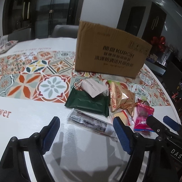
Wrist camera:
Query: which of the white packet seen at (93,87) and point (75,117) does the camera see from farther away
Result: The white packet seen at (93,87).
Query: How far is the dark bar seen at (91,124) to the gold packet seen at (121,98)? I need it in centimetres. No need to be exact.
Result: Approximately 8 cm.
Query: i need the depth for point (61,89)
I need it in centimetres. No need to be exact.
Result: Approximately 20 cm.
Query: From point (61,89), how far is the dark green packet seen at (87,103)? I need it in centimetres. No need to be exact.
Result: Approximately 8 cm.
